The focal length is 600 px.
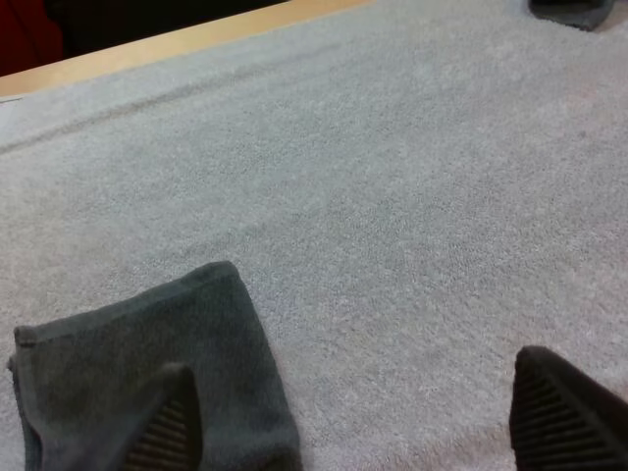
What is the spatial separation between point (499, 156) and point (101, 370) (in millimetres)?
223

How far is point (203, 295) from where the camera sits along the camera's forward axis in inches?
11.08

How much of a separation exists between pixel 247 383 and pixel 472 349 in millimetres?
93

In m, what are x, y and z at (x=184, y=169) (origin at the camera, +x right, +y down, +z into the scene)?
(-0.083, -0.045, 0.352)

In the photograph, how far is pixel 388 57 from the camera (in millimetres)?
401

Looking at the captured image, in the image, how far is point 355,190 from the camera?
318 mm

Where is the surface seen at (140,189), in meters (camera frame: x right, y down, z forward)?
(-0.106, -0.032, 0.345)

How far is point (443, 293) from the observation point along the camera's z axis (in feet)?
0.873

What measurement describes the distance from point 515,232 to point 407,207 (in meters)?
0.054

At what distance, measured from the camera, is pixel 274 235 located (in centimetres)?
30.5

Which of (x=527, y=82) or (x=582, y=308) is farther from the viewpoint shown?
(x=527, y=82)

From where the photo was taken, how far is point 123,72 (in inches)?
17.52

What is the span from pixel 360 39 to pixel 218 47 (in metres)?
0.108

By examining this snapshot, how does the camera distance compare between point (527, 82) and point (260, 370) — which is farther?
point (527, 82)

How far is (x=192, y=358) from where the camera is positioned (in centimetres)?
25.7

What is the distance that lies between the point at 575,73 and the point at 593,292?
16.7cm

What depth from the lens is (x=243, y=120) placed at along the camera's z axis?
37.6cm

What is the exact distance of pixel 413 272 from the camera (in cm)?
27.6

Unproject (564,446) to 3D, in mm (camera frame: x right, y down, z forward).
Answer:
(32, 27, 81)

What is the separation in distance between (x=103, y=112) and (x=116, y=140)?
40 mm
